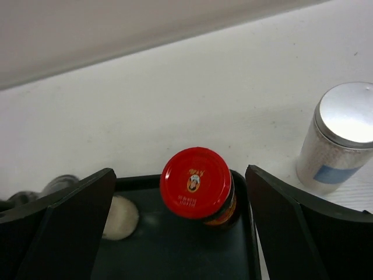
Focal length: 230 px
<question>left or right of the gripper, the silver-topped bottle at pixel (341, 137)?</question>
<answer>Right.</answer>
<question>The red-capped bottle at pixel (195, 183), relative to the gripper: left side or right side?</question>
<answer>Right.</answer>
<question>how much further does the gripper need to advance to be level with the silver-topped bottle at pixel (341, 137)</question>
<answer>3.3cm.</answer>
